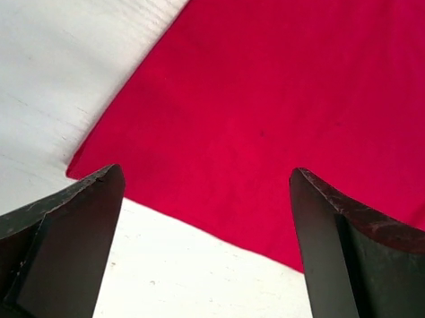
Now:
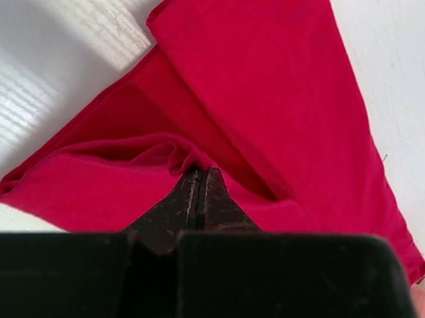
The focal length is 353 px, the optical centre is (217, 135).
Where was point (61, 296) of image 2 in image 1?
on the gripper
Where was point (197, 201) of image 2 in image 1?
on the gripper
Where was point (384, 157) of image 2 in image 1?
out of view
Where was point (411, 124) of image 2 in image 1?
out of view
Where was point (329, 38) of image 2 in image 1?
out of view
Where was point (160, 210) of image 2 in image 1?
on the gripper
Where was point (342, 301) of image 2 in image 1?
on the gripper
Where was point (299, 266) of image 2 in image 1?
on the gripper
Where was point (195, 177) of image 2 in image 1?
on the gripper
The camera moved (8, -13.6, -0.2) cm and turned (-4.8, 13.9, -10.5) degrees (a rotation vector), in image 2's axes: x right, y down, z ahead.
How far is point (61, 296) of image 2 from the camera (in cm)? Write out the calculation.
Same point in image 1: it moves with the camera, so can't triangulate
Estimated depth ≈ 3.1 cm
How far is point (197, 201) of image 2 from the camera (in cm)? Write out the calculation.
Same point in image 1: it moves with the camera, so can't triangulate
Estimated depth ≈ 10.3 cm
